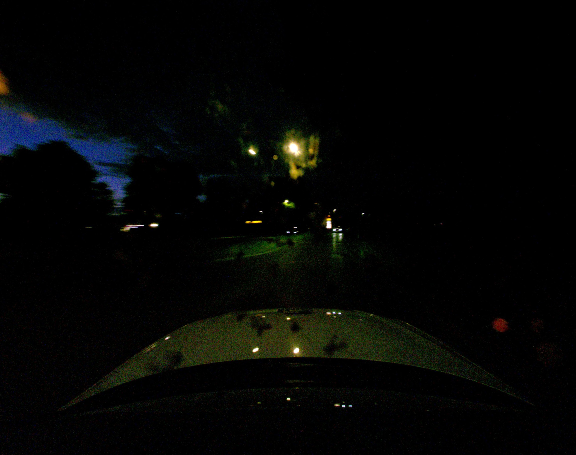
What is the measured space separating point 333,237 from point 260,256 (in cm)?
1773

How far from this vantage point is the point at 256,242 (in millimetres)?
13338

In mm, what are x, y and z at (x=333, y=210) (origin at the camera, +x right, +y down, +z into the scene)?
(14900, -5515, 77496)

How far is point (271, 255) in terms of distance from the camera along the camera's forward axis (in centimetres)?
1076

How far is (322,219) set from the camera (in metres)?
70.4

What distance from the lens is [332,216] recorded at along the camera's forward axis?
76.6 meters

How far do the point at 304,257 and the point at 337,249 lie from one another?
176 inches

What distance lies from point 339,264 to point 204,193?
38109mm

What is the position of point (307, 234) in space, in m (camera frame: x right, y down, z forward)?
(1.90, 0.95, 26.06)

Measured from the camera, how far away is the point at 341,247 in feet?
50.8

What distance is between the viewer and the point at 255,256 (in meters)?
10.4

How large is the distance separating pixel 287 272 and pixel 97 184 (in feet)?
101

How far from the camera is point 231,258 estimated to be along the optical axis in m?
9.65

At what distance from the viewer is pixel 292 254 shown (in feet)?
36.6

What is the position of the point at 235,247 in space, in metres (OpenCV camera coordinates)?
(-2.93, 1.06, 11.09)

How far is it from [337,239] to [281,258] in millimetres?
14310

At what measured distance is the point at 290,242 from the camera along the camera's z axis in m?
18.1
